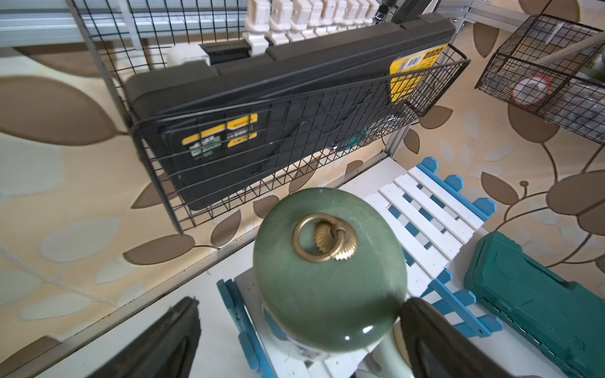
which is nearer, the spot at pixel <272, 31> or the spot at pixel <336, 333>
spot at pixel <336, 333>

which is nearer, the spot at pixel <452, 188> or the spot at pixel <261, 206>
spot at pixel <452, 188>

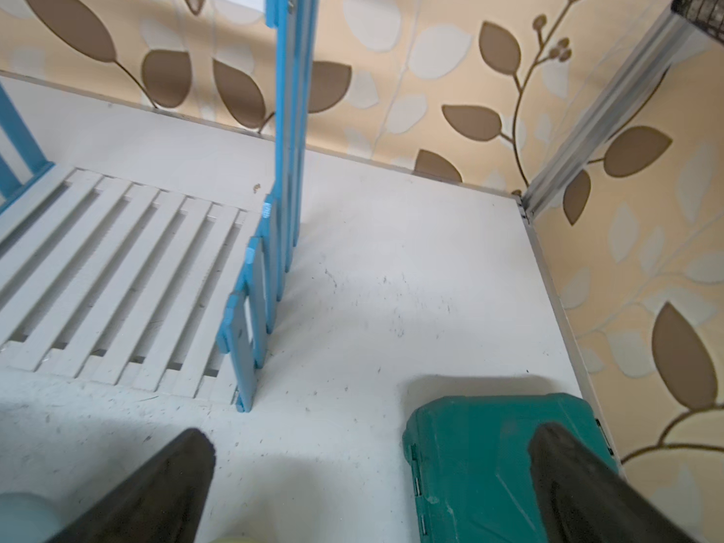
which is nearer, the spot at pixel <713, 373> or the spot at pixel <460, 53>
spot at pixel <713, 373>

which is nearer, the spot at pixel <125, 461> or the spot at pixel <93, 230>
spot at pixel <125, 461>

